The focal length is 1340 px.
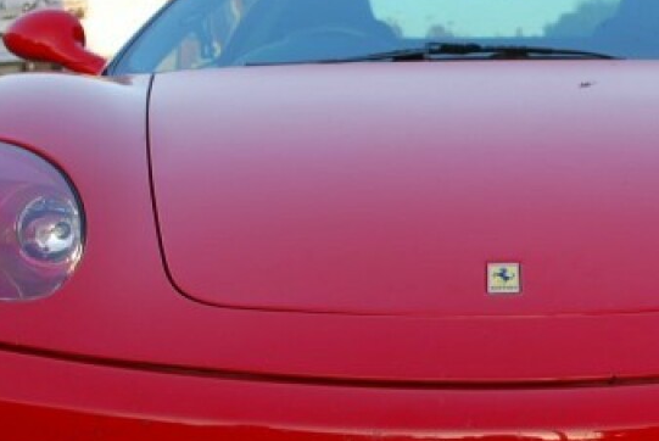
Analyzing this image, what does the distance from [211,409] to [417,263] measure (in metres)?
0.33

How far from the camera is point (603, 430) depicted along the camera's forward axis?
145cm

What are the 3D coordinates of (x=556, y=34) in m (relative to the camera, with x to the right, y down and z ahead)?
(0.46, -0.38, 2.72)

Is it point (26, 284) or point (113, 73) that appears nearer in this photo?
point (26, 284)

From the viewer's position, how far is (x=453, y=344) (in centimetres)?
157

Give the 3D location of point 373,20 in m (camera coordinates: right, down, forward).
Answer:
(0.09, -0.42, 2.86)

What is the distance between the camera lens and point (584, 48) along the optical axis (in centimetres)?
258

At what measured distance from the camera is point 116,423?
1576 millimetres

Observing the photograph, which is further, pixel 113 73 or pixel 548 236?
pixel 113 73

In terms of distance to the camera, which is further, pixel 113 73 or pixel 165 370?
pixel 113 73

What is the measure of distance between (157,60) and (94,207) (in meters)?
0.91

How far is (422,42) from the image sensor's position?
266cm

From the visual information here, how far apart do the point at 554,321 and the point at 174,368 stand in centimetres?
46

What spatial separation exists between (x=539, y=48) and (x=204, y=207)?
3.17ft

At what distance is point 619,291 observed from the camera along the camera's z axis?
162 cm

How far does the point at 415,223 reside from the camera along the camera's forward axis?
176 centimetres

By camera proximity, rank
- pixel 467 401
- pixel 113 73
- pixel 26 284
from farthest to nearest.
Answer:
pixel 113 73, pixel 26 284, pixel 467 401

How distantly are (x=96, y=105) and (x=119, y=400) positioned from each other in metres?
0.68

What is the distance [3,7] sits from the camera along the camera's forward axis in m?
47.6

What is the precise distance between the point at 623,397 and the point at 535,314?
17cm

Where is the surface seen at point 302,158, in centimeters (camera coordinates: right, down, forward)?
(-4, -9, 194)

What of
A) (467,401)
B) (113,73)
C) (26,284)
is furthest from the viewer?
(113,73)

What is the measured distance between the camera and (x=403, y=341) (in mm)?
1578
